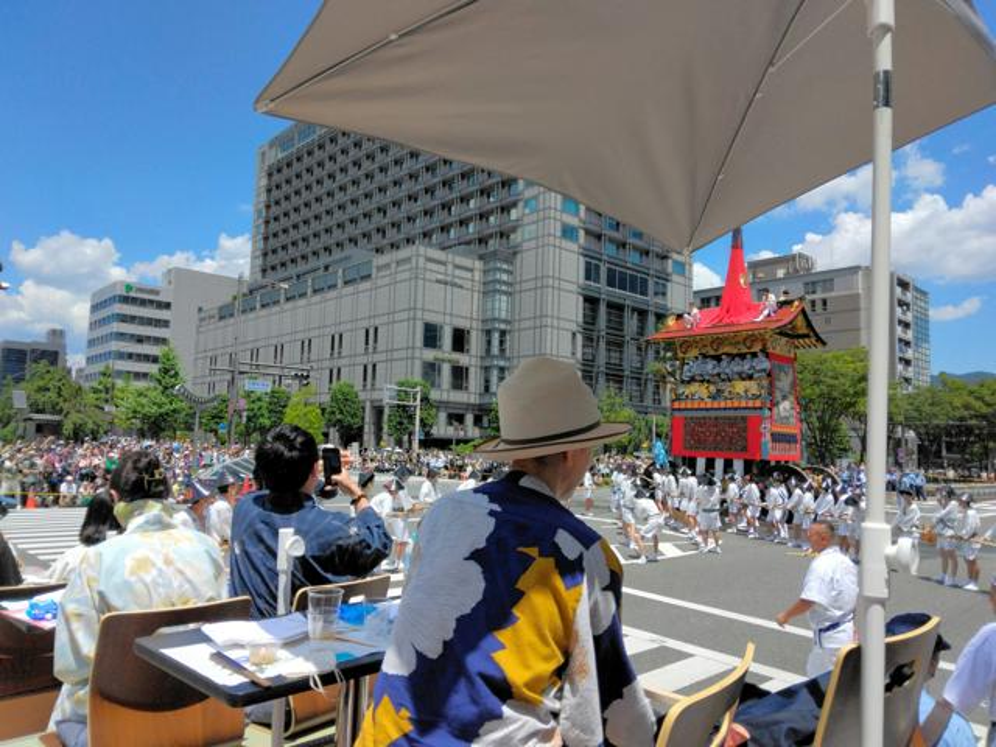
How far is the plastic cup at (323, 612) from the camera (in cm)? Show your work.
Edge pixels: (326, 586), (322, 640)
Real span ≈ 21.2 cm
Apparent span = √((326 - 322)² + (640 - 586)²) = 54 px
Focal length ≈ 660 px
Depth = focal length · real span / apparent span = 660 · 21.2 / 54 = 259.1 cm
